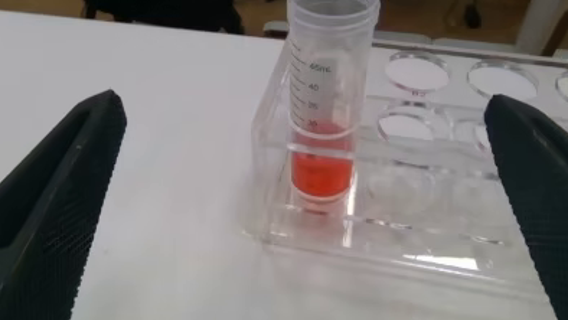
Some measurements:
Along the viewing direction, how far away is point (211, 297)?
21.2 cm.
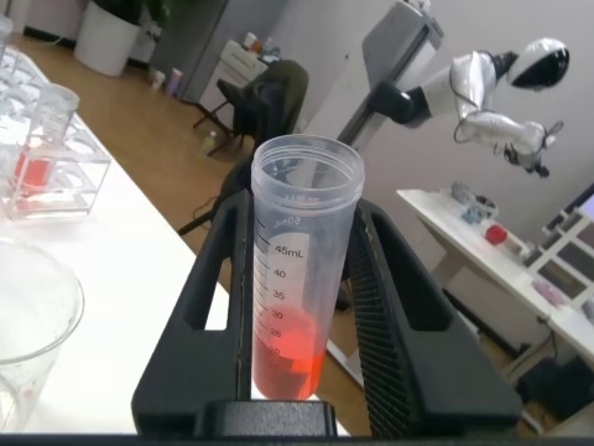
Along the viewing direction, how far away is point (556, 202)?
252.6 cm.
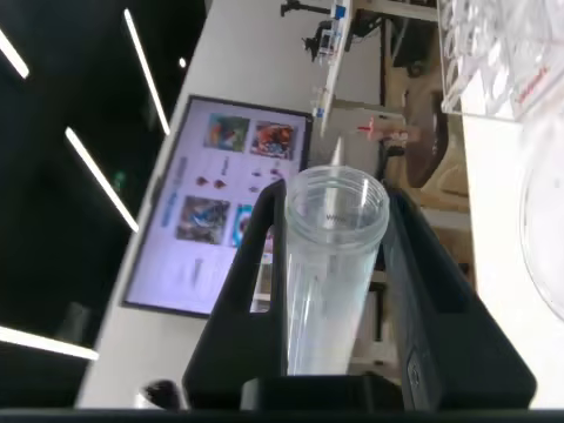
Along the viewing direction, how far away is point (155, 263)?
278.8 cm.
